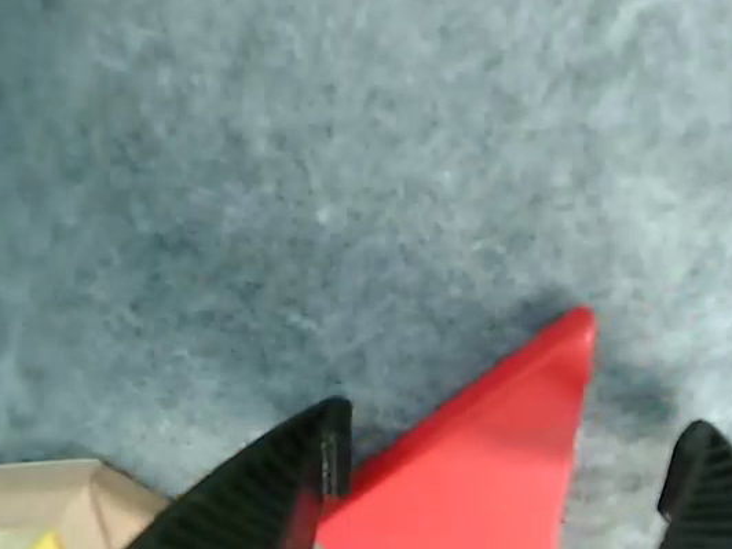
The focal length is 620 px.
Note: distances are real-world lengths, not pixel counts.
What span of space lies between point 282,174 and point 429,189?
25mm

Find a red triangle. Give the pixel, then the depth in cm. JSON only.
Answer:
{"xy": [485, 494], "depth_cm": 11.7}

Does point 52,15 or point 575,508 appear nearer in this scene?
point 52,15

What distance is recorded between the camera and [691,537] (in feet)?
0.272

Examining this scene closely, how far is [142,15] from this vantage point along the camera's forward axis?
98 millimetres

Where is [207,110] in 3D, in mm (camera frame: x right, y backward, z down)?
(-26, -102, -26)

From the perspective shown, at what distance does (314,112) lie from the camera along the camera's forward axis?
10.1 cm

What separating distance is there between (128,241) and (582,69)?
81 mm

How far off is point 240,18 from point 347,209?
3.3 centimetres

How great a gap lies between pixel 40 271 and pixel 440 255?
72 millimetres

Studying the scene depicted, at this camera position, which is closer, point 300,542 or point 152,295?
point 300,542

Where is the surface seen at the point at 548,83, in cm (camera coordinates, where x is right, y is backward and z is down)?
(2.8, -9.7, -3.0)

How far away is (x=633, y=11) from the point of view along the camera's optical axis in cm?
9.3

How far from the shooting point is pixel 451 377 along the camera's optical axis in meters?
0.116

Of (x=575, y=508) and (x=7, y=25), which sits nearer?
(x=7, y=25)

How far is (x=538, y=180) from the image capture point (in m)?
0.102

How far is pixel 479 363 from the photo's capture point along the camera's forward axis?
11.4 centimetres

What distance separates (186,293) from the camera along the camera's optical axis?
11.4 cm
